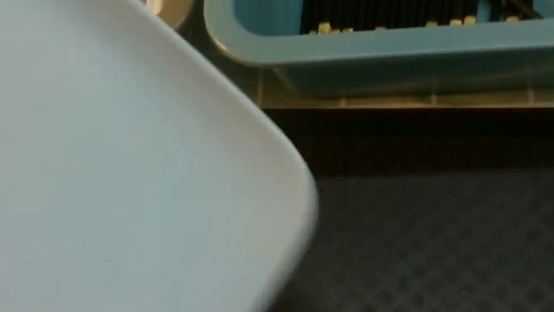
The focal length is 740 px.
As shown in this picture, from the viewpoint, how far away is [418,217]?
39.0 centimetres

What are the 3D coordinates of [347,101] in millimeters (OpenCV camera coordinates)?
(40, -31, 433)

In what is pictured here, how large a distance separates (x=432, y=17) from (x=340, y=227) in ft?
0.454

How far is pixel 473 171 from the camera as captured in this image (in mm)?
398

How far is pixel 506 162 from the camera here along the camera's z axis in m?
0.399

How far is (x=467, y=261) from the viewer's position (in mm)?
376

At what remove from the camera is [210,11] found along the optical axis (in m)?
0.349

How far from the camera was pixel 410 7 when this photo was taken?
449 mm

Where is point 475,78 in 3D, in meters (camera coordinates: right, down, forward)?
(0.102, -0.040, 0.402)

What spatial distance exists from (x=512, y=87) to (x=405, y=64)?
0.075 m

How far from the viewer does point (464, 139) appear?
1.337 ft

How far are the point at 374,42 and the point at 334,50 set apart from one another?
0.057ft

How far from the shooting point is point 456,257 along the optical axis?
378 mm

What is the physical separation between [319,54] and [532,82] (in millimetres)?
138

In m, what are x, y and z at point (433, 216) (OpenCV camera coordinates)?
(0.080, 0.031, 0.389)

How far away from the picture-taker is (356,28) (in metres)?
0.447
